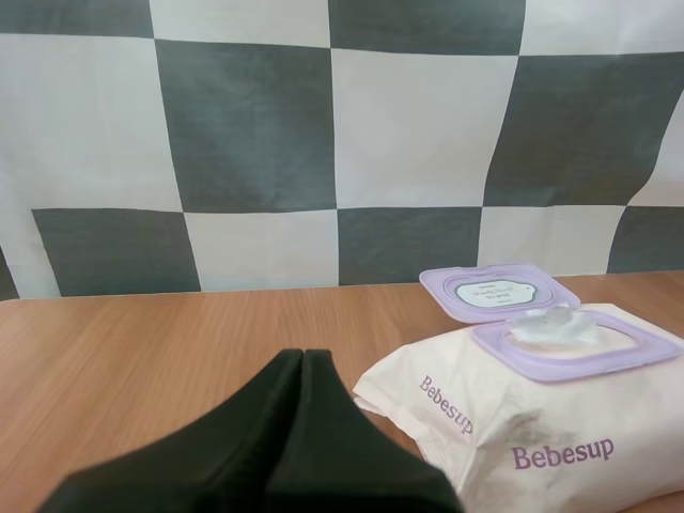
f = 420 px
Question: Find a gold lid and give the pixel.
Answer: No gold lid in view, so I can't say.

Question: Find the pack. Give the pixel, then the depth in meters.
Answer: (534, 428), 0.200 m

